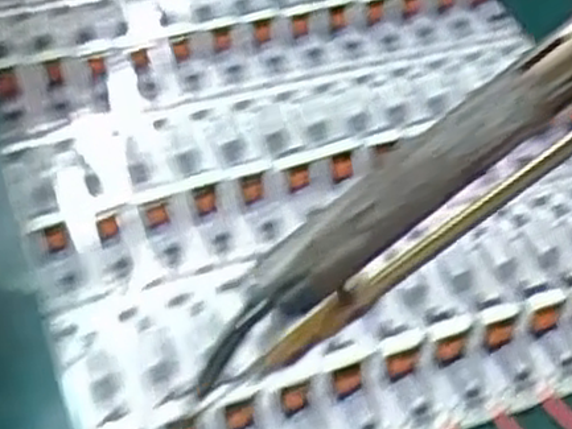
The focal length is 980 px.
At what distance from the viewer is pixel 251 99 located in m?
0.35

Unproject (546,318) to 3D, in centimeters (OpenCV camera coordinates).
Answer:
(7.3, 2.9, 27.1)

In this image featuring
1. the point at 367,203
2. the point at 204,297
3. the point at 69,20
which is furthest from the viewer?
the point at 69,20

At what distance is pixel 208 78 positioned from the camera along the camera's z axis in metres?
0.35

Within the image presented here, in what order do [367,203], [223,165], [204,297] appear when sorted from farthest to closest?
[223,165], [204,297], [367,203]

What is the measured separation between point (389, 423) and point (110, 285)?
9.1 centimetres

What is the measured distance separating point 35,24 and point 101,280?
0.13 meters

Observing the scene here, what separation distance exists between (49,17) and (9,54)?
0.03 metres

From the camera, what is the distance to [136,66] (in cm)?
35.1

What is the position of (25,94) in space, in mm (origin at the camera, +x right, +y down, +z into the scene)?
(-87, -40, 341)

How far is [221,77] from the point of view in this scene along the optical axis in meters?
0.35

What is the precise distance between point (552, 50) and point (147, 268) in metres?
0.15

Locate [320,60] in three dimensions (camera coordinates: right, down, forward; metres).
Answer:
(0.013, -0.056, 0.361)

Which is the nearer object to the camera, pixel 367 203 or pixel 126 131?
pixel 367 203

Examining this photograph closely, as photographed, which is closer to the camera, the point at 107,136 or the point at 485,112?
the point at 485,112

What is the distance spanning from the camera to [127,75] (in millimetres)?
347

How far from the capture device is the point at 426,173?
17.9 centimetres

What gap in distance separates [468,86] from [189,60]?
10.0 cm

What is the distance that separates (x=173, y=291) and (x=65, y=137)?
0.248 feet

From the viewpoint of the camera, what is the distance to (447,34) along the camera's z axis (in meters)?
0.37

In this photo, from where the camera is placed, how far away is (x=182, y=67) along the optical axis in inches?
13.87

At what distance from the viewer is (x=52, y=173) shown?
32.0cm

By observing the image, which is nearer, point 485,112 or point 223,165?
point 485,112
